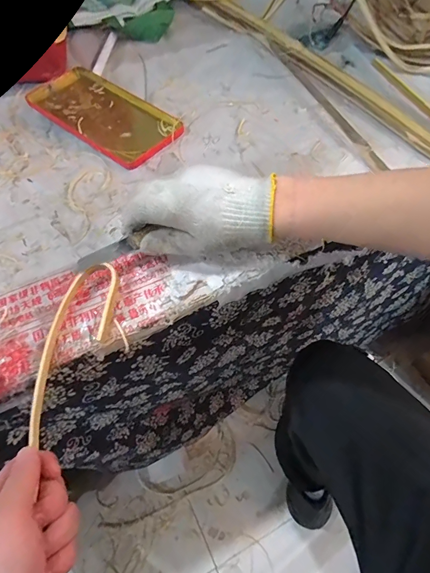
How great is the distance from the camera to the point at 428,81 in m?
0.53

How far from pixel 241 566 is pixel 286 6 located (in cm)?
123.6

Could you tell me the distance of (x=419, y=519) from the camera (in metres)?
0.38

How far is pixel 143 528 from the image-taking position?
846 mm

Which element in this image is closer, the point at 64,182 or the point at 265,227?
the point at 265,227

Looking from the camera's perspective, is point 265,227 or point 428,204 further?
point 265,227

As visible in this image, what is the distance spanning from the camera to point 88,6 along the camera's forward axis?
751 mm

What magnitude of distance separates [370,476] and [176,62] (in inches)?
27.64

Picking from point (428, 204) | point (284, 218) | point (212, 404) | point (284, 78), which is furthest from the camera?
point (212, 404)

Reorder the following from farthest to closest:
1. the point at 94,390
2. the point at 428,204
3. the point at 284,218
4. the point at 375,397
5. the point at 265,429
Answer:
the point at 265,429 → the point at 375,397 → the point at 94,390 → the point at 284,218 → the point at 428,204

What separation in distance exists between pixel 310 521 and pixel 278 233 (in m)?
0.75

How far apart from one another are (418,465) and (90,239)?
1.484 ft

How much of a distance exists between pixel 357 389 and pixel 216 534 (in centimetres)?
61.7

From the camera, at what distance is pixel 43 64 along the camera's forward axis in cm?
57.5

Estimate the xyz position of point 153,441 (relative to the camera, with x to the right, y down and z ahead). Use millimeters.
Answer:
(-117, 298, 679)

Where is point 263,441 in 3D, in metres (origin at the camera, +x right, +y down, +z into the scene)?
(0.127, 0.407, 0.932)

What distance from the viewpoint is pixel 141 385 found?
469 millimetres

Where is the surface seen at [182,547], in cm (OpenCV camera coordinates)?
(-7.6, 60.7, 82.3)

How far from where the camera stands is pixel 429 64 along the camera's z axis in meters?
0.56

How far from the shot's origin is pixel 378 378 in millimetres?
484

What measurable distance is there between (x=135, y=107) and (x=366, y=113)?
0.34 metres

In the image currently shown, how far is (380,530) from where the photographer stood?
1.266 feet
